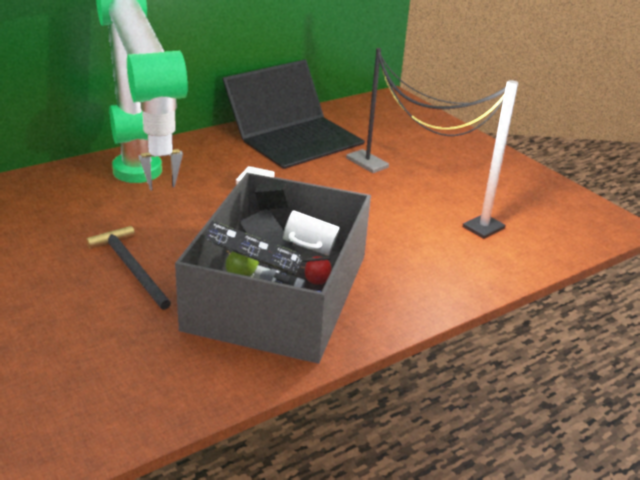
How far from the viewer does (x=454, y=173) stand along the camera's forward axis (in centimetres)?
225.4

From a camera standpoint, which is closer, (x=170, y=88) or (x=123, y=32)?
(x=170, y=88)

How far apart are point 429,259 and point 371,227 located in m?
0.187

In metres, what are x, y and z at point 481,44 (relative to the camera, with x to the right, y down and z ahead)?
(0.915, -1.108, 4.424)

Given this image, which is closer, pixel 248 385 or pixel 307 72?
pixel 248 385

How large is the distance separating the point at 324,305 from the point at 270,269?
0.261 m

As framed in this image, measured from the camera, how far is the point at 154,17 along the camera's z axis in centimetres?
214.6

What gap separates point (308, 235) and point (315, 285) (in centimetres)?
13.2

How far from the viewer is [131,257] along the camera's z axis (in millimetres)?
1767

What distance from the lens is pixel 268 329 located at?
153.2cm

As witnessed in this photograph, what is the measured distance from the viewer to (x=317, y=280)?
5.661ft

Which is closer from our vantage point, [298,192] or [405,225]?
[298,192]

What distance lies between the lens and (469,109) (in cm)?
464.0

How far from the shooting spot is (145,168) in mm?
1750

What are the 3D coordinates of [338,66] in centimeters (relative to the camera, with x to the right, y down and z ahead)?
(6.2, -57.8, 260.0)

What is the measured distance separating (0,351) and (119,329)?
22.8 cm

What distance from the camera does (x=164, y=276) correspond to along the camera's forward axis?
1.757m
